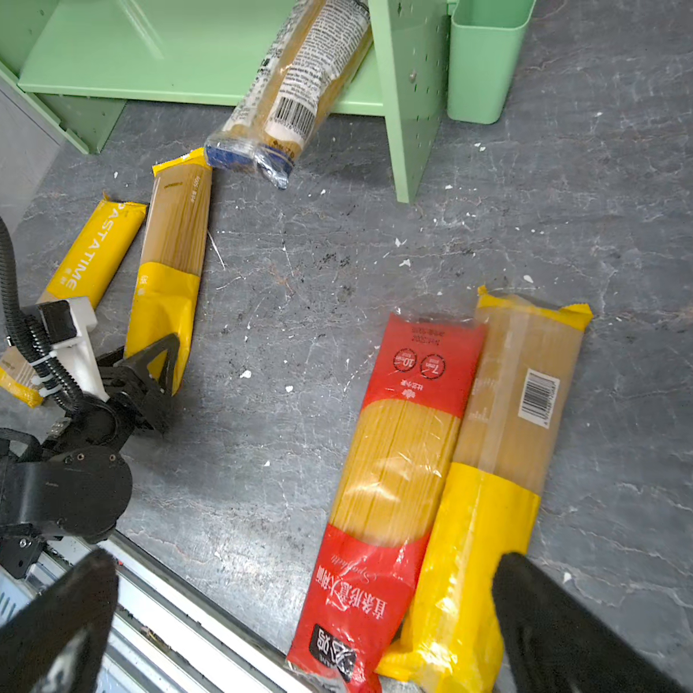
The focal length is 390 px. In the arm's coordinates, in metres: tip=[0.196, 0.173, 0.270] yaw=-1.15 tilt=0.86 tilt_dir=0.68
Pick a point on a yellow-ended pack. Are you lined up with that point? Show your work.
Yellow-ended pack: pixel (448, 651)
Going straight down, the gripper lands at: (396, 523)
Offset right in the picture ≈ 0.030 m
Offset up in the picture ≈ -0.072 m
Picture right, in the arm's axes = (cos(yaw), sin(yaw)) = (cos(-1.15), sin(-1.15)) = (0.408, -0.913)
Picture up, in the arm's axes = (-sin(yaw), cos(yaw)) = (0.913, 0.408)
Move = offset right × picture right + offset up × picture up = 0.030 × (0.408, -0.913) + (-0.072) × (0.913, 0.408) = (-0.053, -0.057) m
Goal = tip + move = (0.196, 0.173) + (-0.053, -0.057) = (0.143, 0.116) m
Distance to move = √((-0.053)² + (-0.057)²) = 0.078 m
Lined up (within 0.02 m)? 0.078 ≥ 0.02, so no
